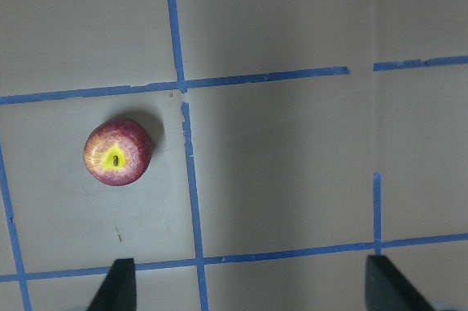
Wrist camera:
Along the approach direction, how far must the gripper still advance to reach the red apple? I need it in cm. Answer: 25.3cm
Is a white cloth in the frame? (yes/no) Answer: no
